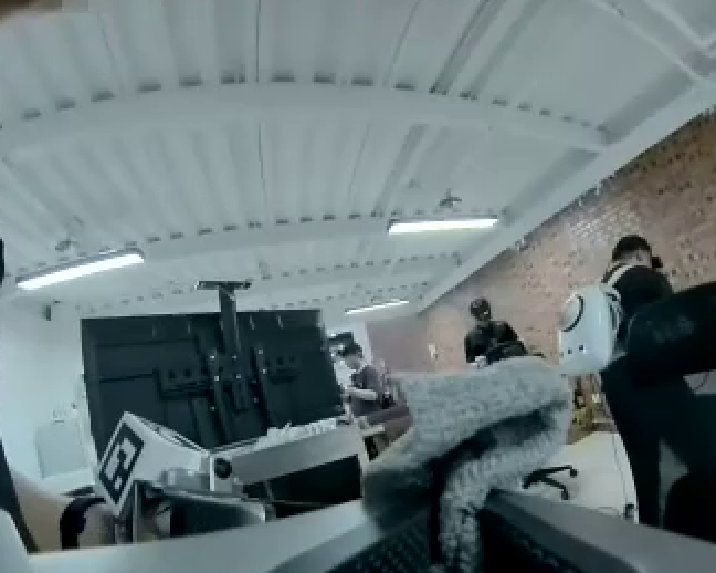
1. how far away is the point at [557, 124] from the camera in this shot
Estimated at 7.8 ft.
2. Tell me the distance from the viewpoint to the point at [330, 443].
I'd estimate 2.7 ft.
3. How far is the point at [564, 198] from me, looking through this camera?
Around 9.9 ft.
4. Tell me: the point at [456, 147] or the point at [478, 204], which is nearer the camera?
The closer one is the point at [456, 147].
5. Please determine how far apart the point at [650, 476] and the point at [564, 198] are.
Approximately 10.7 ft.
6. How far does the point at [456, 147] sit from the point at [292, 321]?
Straight line: 6.5 ft.
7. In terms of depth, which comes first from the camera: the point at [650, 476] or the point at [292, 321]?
Should be the point at [650, 476].
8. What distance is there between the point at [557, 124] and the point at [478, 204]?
Roughly 4.9 ft in a straight line.
